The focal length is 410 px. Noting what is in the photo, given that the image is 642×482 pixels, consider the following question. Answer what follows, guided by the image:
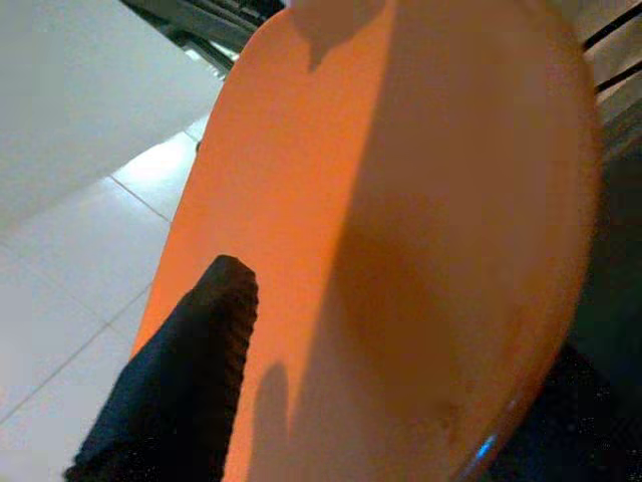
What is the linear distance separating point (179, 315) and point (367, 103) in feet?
0.32

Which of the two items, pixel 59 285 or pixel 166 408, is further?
pixel 59 285

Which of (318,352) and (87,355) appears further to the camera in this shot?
(87,355)

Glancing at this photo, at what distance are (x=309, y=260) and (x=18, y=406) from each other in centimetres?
81.1

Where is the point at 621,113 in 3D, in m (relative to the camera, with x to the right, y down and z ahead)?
(0.220, -0.090, 0.289)

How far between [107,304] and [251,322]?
34.50 inches

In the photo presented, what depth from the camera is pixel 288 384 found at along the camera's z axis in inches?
5.00

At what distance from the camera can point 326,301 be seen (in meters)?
0.13

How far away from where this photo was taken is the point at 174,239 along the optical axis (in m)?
0.26

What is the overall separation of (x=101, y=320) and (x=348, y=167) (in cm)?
84.4

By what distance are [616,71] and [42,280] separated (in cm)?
97.3

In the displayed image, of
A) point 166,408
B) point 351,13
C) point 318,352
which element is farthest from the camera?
point 351,13

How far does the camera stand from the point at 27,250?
2.748ft

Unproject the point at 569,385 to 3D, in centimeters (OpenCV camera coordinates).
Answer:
(3.9, 2.3, 6.2)

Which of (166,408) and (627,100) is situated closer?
(166,408)

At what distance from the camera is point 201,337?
7.0 centimetres

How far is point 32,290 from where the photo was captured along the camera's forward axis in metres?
0.81

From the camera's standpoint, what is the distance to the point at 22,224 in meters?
0.86

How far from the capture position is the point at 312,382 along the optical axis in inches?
4.71

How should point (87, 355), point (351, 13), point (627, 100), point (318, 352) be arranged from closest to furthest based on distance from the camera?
point (318, 352) → point (351, 13) → point (627, 100) → point (87, 355)

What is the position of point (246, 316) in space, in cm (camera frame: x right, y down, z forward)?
(-1.5, 1.6, 8.3)

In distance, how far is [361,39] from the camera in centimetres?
14.9
